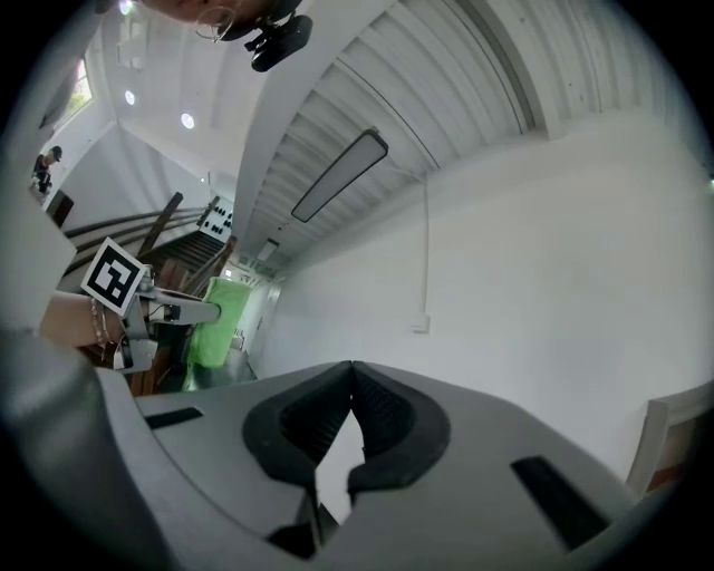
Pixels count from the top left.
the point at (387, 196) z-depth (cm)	162
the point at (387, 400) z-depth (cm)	7
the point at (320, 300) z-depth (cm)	181
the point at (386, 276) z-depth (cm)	119
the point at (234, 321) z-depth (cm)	25
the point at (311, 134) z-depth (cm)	113
